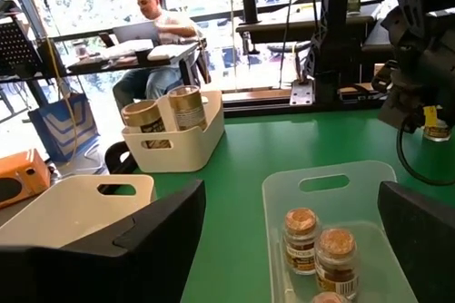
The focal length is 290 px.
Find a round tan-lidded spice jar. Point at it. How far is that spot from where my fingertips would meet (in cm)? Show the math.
Where the fingertips would meet: at (284, 194), depth ≈ 11.0 cm
Round tan-lidded spice jar: at (301, 229), depth ≈ 27.4 cm
Ahead = object depth − fingertip depth = 27.4 − 11.0 = 16.4 cm
Right of the fingertips ≈ 3.2 cm
Down from the fingertips ≈ 6.2 cm
Straight-line distance = √(ahead² + right² + down²) = √(16.4² + 3.2² + 6.2²) = 17.8 cm
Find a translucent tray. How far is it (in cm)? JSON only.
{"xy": [343, 206], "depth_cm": 34.3}
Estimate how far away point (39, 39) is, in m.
1.995
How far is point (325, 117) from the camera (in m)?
0.628
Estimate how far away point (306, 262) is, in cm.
28.0
